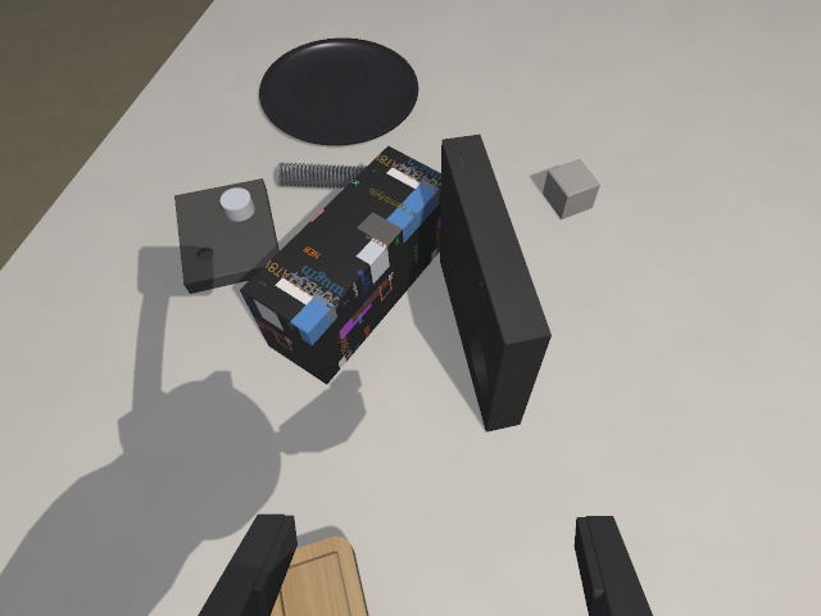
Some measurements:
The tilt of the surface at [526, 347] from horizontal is 89 degrees.
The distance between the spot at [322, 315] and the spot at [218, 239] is 157 mm.
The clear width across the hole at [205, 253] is 12 mm.
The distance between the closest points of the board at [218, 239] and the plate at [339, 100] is 54 mm.
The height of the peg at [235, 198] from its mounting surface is 13 mm.
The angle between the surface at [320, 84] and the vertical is 90 degrees.
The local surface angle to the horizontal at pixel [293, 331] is 89 degrees.
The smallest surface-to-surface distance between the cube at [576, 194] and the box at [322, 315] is 97 mm.
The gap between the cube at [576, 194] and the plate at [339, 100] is 144 mm.
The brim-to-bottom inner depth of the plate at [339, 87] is 9 mm.
